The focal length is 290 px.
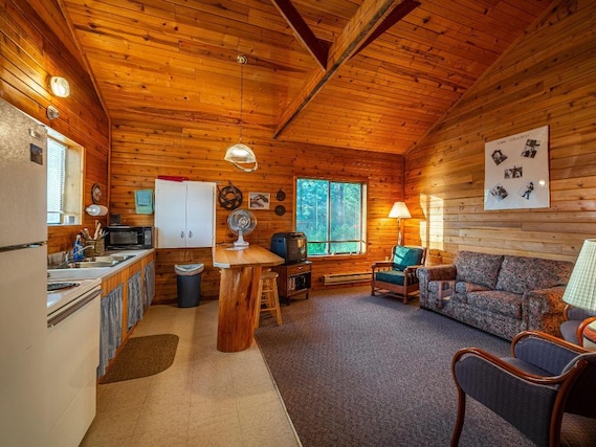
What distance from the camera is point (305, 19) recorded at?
3161mm

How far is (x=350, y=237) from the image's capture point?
5.70 meters

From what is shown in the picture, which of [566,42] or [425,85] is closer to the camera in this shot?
[566,42]

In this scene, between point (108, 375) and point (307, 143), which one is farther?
point (307, 143)

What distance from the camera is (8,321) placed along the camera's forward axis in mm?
977

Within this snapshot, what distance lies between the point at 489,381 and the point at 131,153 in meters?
4.97

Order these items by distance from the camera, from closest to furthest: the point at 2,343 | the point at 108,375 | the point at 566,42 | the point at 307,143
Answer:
the point at 2,343 < the point at 108,375 < the point at 566,42 < the point at 307,143

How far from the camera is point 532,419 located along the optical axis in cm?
120

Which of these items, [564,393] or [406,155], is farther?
[406,155]

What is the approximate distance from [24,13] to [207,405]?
10.9ft

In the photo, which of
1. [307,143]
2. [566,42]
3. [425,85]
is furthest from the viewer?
[307,143]

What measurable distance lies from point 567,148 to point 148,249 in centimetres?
539

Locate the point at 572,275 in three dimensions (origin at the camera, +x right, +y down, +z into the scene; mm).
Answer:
(1359, 259, 1345)

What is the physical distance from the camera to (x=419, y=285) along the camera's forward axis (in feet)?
13.6

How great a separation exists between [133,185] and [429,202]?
4.97 metres

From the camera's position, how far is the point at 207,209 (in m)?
4.60

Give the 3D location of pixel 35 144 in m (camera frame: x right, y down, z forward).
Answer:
(-1.02, -0.31, 1.16)

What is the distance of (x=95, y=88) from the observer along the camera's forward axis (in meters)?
3.83

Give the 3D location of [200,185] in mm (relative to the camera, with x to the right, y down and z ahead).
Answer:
(-1517, -591, 4572)

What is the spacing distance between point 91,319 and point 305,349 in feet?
6.15

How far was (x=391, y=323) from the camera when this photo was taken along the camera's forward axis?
3522mm

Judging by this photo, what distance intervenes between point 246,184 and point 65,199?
238cm

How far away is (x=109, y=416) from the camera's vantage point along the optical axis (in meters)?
1.95
